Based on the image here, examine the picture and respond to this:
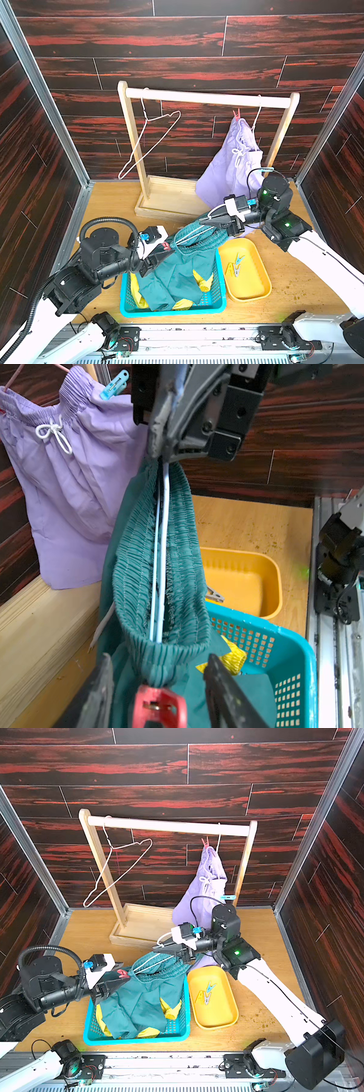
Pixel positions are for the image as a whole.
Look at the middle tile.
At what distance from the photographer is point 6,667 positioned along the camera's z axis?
40.4 cm

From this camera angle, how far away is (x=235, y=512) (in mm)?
714

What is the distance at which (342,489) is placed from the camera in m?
0.665

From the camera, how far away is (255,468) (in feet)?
2.334

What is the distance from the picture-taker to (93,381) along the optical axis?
0.292m

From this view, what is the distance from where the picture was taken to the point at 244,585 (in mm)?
513

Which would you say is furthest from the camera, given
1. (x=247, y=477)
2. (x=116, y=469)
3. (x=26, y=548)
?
(x=247, y=477)

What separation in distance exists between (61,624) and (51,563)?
156 mm

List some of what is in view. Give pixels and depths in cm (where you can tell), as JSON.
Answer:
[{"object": "pale blue wire hanger", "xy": [164, 552]}, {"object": "light blue plastic clothespin", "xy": [114, 383], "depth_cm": 29.7}]

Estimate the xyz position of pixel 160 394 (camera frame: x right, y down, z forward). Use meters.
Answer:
(-0.013, -0.083, 0.119)

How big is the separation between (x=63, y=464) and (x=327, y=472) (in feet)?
2.304

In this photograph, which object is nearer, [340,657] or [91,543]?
[340,657]

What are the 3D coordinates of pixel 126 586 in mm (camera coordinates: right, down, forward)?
(-37, 25, 129)

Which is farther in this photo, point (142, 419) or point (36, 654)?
point (36, 654)

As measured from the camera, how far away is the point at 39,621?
1.560ft

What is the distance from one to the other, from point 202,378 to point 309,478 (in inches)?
26.67

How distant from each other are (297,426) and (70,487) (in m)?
0.609

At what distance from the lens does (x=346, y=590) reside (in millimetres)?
456
